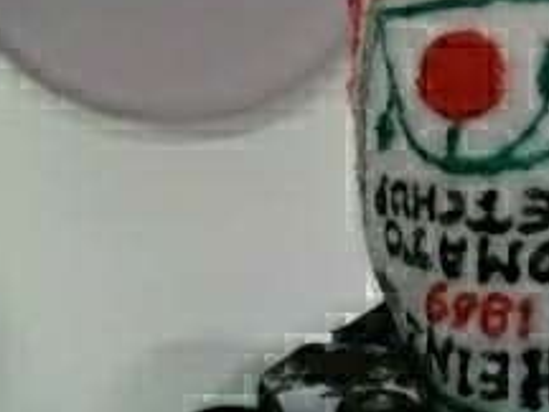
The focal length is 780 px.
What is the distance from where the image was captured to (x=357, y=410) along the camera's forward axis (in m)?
0.108

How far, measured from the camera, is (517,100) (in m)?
0.098

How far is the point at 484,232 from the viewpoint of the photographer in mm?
104

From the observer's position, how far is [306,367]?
0.395 feet

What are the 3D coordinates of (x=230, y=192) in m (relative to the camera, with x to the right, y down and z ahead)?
(-0.022, -0.007, 0.407)

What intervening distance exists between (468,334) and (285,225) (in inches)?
11.63

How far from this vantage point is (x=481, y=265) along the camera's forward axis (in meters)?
0.106

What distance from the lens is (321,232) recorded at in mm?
400

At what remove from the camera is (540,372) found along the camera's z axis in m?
0.105

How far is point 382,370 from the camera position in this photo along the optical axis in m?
0.117

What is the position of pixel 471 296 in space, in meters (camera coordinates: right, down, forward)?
(0.027, 0.013, 0.107)

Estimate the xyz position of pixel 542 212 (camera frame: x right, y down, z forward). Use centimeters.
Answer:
(3.5, 0.1, 10.0)

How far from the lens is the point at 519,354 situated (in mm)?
105
